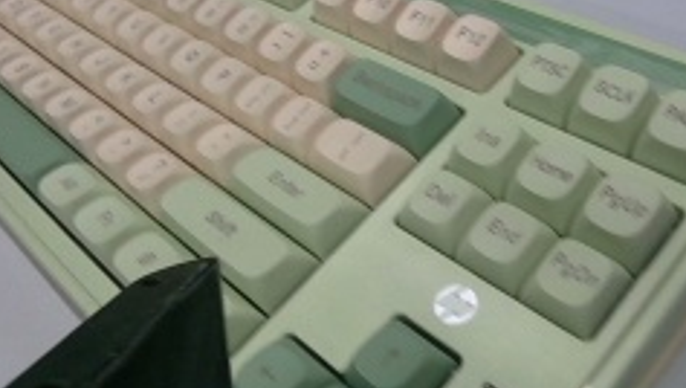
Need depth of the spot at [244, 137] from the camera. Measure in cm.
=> 18.8
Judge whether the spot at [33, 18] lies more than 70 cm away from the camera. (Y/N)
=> N
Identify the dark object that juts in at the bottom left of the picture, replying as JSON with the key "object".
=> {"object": "gripper finger"}
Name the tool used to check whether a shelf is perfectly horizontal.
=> A spirit level
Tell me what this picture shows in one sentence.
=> A keyboard with green and cream keys is seen at an angle, close up, with a black gripper finger in front of it.
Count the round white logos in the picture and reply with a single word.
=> One
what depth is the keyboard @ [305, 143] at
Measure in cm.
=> 18.0
